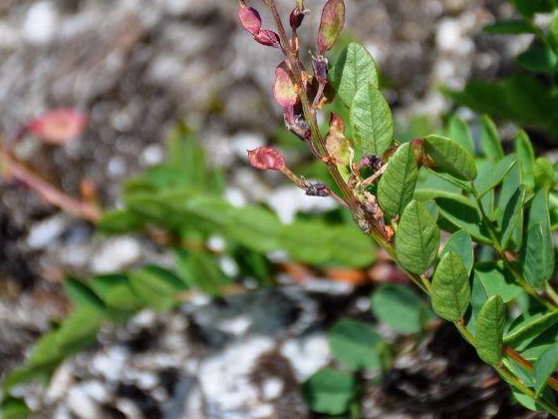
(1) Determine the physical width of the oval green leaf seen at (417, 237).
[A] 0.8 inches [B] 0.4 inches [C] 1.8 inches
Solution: [B] 0.4 inches
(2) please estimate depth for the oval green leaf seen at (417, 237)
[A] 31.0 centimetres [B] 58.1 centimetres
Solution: [A] 31.0 centimetres
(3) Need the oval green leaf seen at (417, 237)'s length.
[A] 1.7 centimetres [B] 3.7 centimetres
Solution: [A] 1.7 centimetres
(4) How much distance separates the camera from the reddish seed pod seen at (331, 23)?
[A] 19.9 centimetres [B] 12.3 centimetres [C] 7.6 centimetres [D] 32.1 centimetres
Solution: [D] 32.1 centimetres
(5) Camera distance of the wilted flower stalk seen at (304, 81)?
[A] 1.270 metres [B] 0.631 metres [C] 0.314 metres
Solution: [C] 0.314 metres
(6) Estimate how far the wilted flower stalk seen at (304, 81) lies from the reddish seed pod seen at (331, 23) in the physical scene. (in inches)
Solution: 0.7 inches
